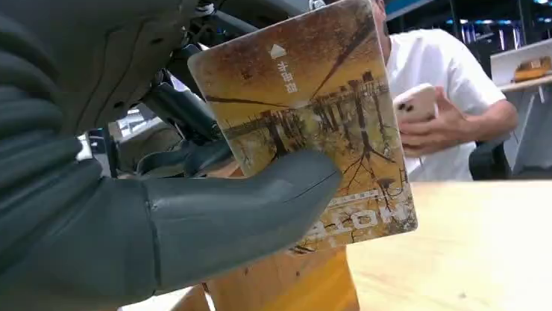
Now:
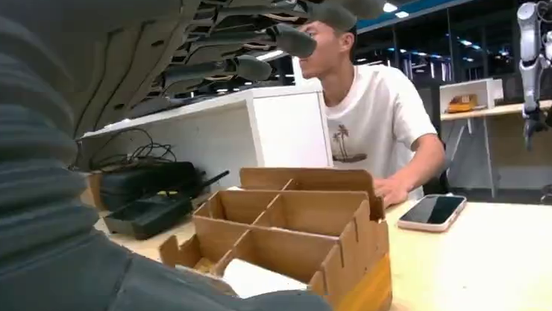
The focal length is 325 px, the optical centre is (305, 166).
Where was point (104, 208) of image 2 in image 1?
hidden
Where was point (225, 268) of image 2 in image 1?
hidden
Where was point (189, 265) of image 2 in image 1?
hidden
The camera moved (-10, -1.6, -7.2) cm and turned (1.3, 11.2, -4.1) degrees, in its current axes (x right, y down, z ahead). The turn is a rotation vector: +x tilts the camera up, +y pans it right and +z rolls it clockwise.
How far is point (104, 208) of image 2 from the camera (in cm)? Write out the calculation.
Match in image 1: hidden, so can't triangulate
Depth ≈ 84.4 cm
